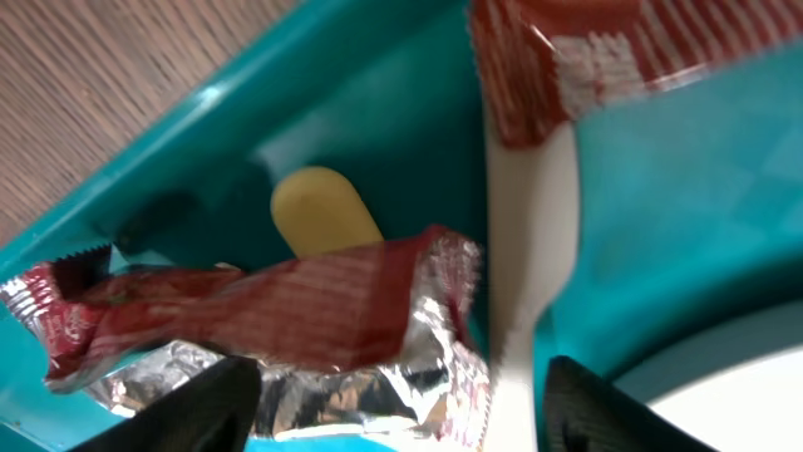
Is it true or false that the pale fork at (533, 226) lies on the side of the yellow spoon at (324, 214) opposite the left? true
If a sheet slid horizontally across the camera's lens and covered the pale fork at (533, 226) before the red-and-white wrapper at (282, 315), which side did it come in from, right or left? right
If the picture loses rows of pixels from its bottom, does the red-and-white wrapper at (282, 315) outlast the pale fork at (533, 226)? no
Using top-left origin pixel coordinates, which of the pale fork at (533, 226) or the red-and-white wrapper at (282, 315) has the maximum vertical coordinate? the red-and-white wrapper
